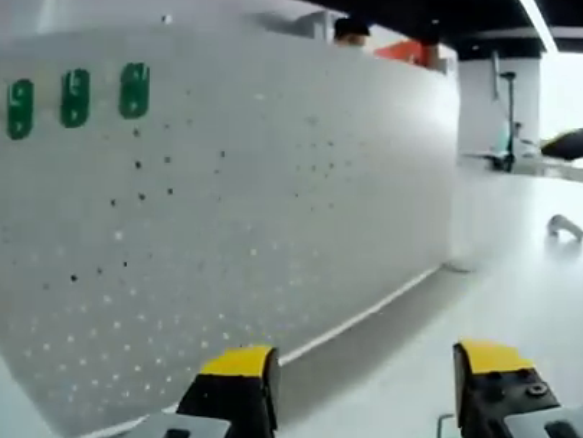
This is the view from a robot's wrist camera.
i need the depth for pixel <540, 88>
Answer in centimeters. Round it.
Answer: 334 cm
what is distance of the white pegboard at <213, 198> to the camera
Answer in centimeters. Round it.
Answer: 27 cm
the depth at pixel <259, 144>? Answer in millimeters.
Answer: 282 mm
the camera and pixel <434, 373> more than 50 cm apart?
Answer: Nope
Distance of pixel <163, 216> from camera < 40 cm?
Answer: Yep
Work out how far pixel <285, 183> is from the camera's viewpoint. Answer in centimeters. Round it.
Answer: 31 cm
